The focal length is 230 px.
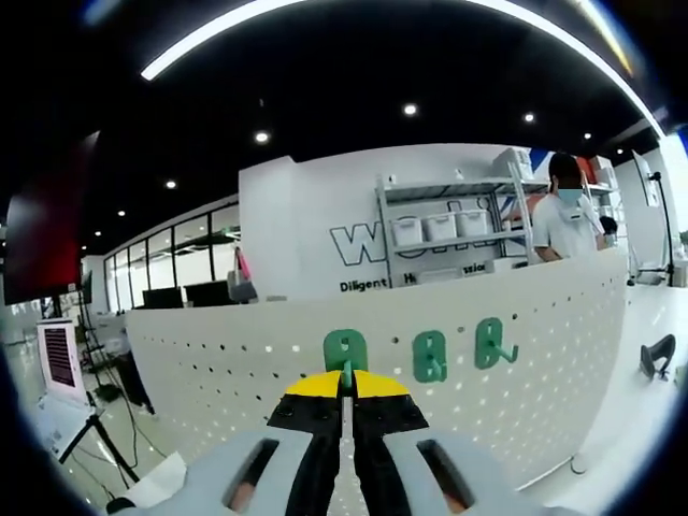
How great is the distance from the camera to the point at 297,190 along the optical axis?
2624 millimetres

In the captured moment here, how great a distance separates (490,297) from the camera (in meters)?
0.150

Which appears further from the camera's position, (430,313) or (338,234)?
(338,234)

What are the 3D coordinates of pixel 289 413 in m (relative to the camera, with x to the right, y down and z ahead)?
(-0.021, 0.053, 0.068)

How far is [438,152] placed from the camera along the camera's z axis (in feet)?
8.097

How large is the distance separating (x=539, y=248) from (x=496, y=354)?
1.417 m

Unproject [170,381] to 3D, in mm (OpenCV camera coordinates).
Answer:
(-224, 145, 194)

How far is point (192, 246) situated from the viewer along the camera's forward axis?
11.330ft

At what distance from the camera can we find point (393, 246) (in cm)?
199.9

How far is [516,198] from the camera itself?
2301 mm

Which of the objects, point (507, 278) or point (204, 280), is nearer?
point (507, 278)

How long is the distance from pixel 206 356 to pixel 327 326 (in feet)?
0.439

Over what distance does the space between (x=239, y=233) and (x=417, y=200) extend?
2.681m

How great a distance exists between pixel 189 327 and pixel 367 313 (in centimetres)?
17.7

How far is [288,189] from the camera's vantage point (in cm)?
249.9

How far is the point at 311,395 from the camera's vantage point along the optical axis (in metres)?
0.083

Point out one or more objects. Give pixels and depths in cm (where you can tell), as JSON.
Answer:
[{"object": "green hook assembly", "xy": [345, 352], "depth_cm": 12.2}, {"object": "pegboard", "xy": [516, 376], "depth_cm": 14.6}, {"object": "person", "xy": [564, 220]}]

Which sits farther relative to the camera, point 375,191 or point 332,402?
point 375,191
